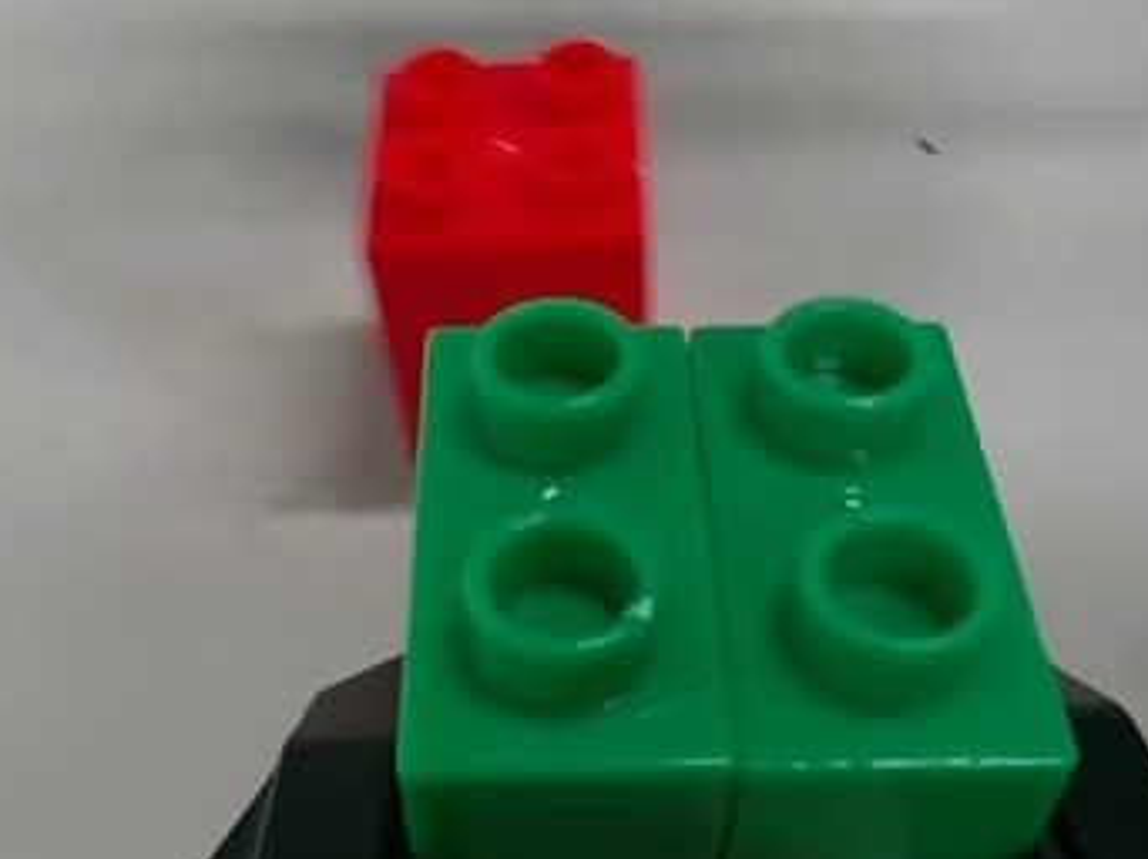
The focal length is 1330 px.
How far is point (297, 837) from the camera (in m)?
0.070
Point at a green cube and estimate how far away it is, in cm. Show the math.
Location: (562, 676)
Edges: (411, 627), (716, 627)
Span in pixels = 716 - 411 = 305 px
True span ≈ 1.6 cm
Depth = focal length * true span / span in pixels = 1330 * 1.6 / 305 = 7.0 cm
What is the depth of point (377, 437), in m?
0.163
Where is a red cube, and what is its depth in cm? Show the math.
Location: (508, 172)
Edges: (366, 247), (645, 234)
Span in pixels = sqrt((645 - 366)^2 + (247 - 234)^2) = 279 px
True span ≈ 2.8 cm
Depth = focal length * true span / span in pixels = 1330 * 2.8 / 279 = 13.3 cm
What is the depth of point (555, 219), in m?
0.136
